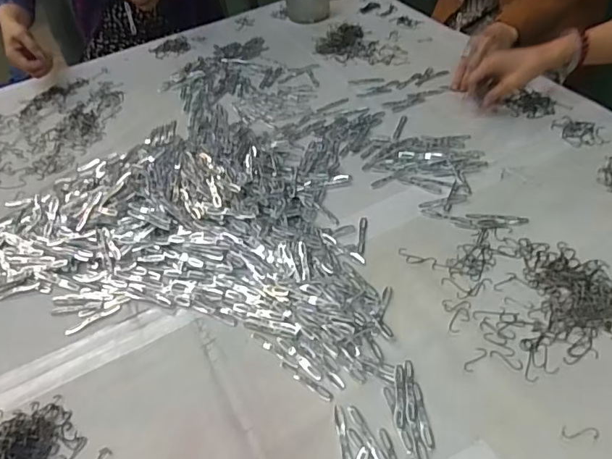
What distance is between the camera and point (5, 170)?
863mm

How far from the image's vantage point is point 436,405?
0.49 m

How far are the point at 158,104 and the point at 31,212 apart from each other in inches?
13.25

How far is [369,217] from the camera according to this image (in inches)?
27.29

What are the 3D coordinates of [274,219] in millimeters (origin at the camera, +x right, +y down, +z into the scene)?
(-44, -13, 674)

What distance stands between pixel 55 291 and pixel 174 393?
0.25m

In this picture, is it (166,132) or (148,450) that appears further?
(166,132)

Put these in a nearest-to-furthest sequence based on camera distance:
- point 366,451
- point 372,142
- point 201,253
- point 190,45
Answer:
point 366,451
point 201,253
point 372,142
point 190,45

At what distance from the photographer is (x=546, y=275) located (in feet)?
1.94

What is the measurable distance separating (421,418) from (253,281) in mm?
263

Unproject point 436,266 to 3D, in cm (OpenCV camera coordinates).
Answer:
(16.7, 4.8, 62.1)

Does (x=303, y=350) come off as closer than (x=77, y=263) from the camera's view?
Yes

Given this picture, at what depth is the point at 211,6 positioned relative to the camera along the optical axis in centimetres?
138.7

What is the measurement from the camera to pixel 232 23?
1.20m

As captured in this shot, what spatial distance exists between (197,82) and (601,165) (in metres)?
0.75

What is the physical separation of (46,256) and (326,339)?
1.368 ft

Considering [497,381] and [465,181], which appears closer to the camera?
[497,381]

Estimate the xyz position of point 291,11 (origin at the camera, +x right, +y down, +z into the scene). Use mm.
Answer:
(-35, -519, 1182)

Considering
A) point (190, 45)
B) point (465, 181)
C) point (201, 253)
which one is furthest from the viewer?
point (190, 45)

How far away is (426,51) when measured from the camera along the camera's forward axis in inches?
40.30

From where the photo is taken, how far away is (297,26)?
1151 millimetres

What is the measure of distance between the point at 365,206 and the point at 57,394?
1.513 feet

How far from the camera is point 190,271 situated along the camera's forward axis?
637 millimetres
